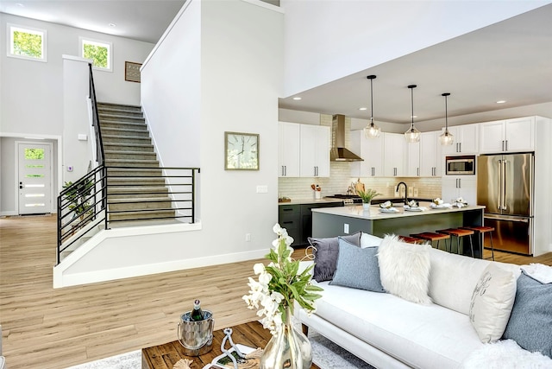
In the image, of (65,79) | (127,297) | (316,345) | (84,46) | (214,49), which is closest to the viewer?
(316,345)

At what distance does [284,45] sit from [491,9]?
3310mm

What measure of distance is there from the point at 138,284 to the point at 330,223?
8.84 feet

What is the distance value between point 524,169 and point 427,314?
5062 millimetres

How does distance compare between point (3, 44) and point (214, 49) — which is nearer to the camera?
point (214, 49)

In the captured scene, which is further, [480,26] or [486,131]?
[486,131]

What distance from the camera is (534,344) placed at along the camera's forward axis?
158 centimetres

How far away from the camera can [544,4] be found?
8.58ft

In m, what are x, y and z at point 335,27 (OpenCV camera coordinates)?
(0.83, -2.18, 4.58)

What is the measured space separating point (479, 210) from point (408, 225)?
70.5 inches

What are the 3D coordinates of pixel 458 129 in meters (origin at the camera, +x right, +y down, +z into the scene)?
(3.77, -1.14, 6.81)

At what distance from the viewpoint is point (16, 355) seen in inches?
97.3

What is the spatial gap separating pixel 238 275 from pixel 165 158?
3103mm

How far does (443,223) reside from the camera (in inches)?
211

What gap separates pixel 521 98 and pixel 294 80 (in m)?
4.12

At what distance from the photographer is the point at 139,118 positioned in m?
7.94

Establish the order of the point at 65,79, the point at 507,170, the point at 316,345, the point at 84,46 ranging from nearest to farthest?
the point at 316,345 → the point at 507,170 → the point at 65,79 → the point at 84,46

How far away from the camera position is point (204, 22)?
487cm

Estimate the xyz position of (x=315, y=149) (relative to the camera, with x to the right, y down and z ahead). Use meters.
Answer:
(0.81, -0.72, 6.82)

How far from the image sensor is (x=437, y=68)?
425 cm

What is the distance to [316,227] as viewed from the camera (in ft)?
16.5

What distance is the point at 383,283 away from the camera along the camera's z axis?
2.52 m
